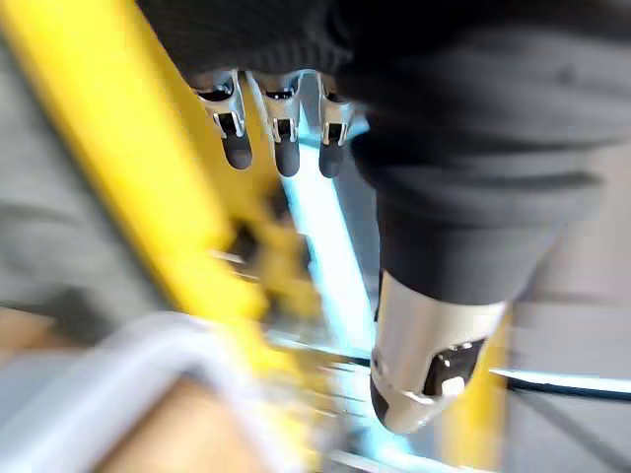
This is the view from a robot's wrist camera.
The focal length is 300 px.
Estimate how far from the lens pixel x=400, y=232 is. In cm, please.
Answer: ~9.7 centimeters
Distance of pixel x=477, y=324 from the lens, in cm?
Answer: ~11.9 centimeters
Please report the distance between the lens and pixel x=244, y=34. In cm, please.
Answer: ~6.5 centimeters
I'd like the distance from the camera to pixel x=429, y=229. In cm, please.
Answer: ~8.4 centimeters
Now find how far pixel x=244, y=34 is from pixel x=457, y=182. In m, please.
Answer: ~0.057 meters
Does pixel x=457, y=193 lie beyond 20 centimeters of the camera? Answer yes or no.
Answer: no
